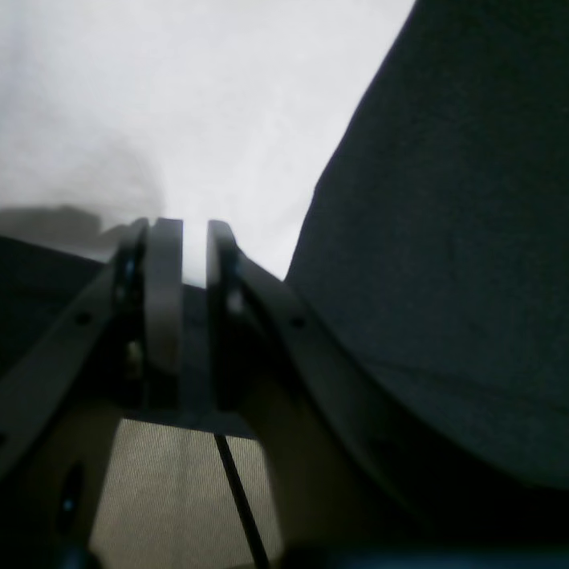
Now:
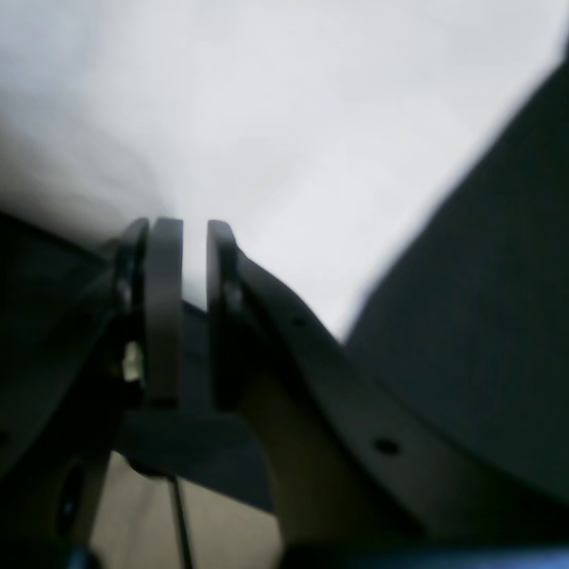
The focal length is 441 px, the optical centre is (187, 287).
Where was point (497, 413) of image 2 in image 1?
[472, 316]
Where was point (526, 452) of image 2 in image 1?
[506, 346]
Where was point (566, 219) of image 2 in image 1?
[527, 101]
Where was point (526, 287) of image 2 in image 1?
[488, 184]
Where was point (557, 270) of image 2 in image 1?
[522, 159]
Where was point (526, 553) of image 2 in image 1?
on the gripper
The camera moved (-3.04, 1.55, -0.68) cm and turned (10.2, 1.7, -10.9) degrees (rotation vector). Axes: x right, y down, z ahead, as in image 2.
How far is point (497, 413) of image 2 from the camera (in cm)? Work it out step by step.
Match in image 1: (472, 316)
Lens distortion: small
With the camera's turn undone = (472, 316) rotated by (-10.2, -1.7, 10.9) degrees = (446, 449)
Parallax in x = 446 − 497 = -51 px
Pixels from centre = 446 − 187 = 259 px
Depth = (focal length × move right − pixels from centre × move ahead) / parallax = (441 × (-3.04) − 259 × (-0.68)) / (-51) = (-1340.64 − (-176.12)) / (-51) = -1164.52 / (-51) = 22.8 cm
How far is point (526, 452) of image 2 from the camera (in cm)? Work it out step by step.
Match in image 1: (506, 346)
Lens distortion: small
With the camera's turn undone = (506, 346) rotated by (-10.2, -1.7, 10.9) degrees = (478, 487)
Parallax in x = 478 − 526 = -48 px
Pixels from centre = 478 − 187 = 291 px
Depth = (focal length × move right − pixels from centre × move ahead) / parallax = (441 × (-3.04) − 291 × (-0.68)) / (-48) = (-1340.64 − (-197.88)) / (-48) = -1142.76 / (-48) = 23.8 cm
